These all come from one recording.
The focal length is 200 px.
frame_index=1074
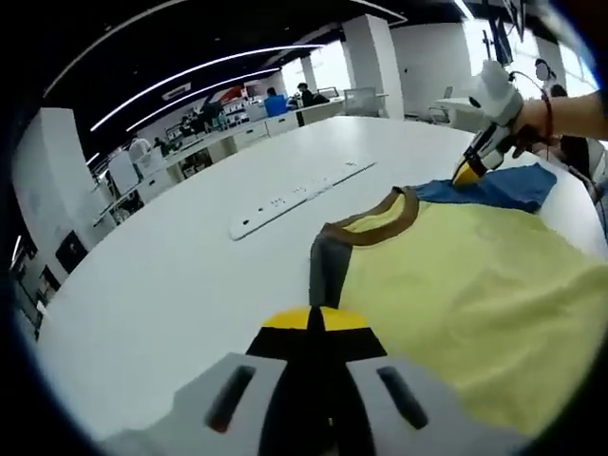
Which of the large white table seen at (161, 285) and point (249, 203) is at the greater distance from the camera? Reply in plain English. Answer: Point (249, 203) is farther.
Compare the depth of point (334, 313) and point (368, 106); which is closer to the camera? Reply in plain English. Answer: It's point (334, 313).
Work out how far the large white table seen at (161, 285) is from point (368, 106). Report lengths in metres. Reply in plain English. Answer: Around 2.832 m.
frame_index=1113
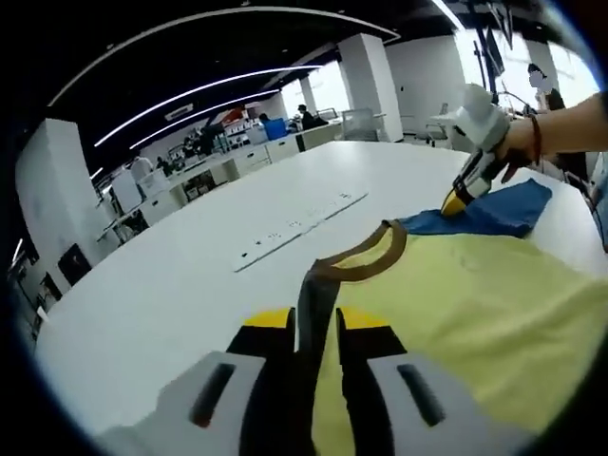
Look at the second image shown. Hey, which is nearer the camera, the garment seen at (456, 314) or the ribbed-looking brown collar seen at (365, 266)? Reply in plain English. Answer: Going with the garment.
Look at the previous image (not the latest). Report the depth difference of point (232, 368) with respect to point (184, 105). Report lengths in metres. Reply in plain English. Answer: Just about -4.443 m.
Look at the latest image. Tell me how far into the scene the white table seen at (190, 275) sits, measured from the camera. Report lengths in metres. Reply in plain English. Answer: The depth is 0.296 m.
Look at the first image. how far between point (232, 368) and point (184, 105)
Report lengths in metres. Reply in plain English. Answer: Around 7.054 m.
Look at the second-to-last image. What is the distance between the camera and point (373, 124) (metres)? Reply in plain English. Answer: Close to 0.666 m.
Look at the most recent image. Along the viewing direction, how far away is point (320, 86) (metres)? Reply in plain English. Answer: I'd estimate 5.074 m.
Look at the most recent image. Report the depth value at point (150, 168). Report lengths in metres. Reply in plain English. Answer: Somewhere near 2.676 m.
